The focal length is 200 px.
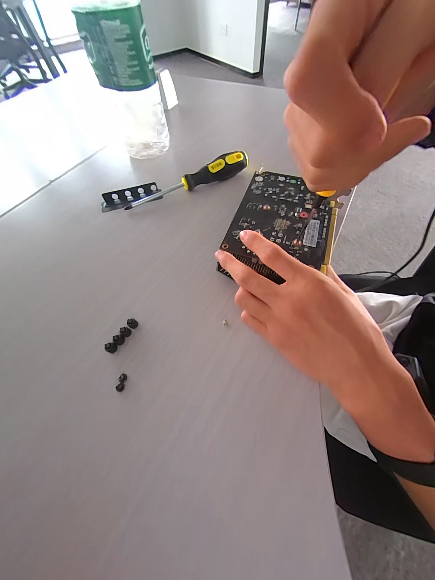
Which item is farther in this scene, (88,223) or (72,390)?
(88,223)

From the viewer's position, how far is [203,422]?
6.84 inches

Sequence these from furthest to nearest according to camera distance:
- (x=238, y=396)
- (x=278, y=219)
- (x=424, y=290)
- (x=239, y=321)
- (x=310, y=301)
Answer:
(x=424, y=290)
(x=278, y=219)
(x=239, y=321)
(x=238, y=396)
(x=310, y=301)

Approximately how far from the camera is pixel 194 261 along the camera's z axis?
25.7 cm

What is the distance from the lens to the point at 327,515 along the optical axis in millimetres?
149

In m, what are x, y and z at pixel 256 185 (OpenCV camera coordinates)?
(0.051, -0.135, 0.263)

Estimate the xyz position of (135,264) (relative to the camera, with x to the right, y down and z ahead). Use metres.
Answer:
(-0.104, -0.032, 0.259)

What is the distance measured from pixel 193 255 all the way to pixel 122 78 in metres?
0.264

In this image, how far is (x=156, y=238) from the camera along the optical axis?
28.2 centimetres

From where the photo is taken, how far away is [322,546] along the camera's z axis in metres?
0.144

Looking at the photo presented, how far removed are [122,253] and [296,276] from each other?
0.721 ft

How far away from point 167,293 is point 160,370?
83mm

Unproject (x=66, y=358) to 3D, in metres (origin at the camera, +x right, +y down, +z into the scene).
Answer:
(-0.149, 0.067, 0.200)

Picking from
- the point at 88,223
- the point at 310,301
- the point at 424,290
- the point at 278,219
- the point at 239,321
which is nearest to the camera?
the point at 310,301

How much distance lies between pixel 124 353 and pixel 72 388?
0.172 feet

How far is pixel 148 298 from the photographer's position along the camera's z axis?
9.17 inches

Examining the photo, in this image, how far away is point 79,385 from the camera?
0.190 meters

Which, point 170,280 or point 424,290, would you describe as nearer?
point 170,280

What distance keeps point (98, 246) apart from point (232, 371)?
24.1 centimetres

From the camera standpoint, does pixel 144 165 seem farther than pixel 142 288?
Yes

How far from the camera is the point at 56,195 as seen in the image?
33.9 cm

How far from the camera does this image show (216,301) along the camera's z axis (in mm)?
227

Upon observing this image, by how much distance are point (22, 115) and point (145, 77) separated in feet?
2.304
